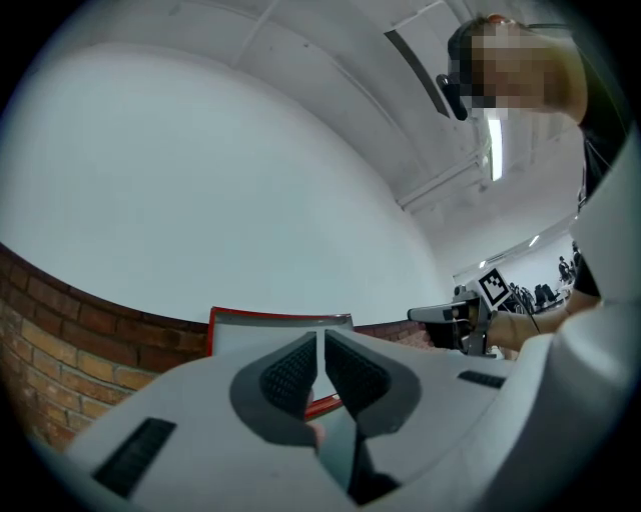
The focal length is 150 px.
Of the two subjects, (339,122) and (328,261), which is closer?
(328,261)

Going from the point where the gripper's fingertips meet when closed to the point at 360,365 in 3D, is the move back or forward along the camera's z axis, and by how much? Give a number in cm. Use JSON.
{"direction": "back", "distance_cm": 4.1}

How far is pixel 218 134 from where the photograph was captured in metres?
0.37

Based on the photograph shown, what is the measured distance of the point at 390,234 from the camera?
108.1 centimetres

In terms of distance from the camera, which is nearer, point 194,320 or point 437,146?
point 194,320

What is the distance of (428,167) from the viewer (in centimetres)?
178.7

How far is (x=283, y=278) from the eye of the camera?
36.3 cm

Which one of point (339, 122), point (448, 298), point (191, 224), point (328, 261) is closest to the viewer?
point (191, 224)

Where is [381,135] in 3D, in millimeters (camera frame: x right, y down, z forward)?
(660, -1328, 1332)

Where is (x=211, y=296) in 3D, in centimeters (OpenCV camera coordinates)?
(-20.3, 7.6, 24.1)

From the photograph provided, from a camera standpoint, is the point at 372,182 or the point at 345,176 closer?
the point at 345,176

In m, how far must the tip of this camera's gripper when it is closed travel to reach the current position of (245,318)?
0.23

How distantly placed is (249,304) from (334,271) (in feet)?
0.94

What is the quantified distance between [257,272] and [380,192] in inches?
58.57

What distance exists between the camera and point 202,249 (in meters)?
0.26

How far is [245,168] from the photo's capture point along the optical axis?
40.1 cm

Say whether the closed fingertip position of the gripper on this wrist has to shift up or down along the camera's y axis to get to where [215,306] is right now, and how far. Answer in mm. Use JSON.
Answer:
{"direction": "down", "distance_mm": 40}

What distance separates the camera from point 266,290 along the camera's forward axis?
322 millimetres

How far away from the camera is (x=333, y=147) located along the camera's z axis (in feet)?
3.36

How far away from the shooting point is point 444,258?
108.01 inches

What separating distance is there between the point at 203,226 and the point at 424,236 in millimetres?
3237

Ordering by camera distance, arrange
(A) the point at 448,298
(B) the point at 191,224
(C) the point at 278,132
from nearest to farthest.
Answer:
(B) the point at 191,224 → (C) the point at 278,132 → (A) the point at 448,298

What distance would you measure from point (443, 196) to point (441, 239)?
1.15 metres

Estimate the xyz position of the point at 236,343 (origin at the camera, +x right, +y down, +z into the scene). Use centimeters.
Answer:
(-15.0, 15.7, 22.8)

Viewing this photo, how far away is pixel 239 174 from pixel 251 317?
0.39m

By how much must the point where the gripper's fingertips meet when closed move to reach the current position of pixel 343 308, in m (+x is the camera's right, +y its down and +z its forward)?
(0.062, 0.113, 0.349)

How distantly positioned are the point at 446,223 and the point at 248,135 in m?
3.94
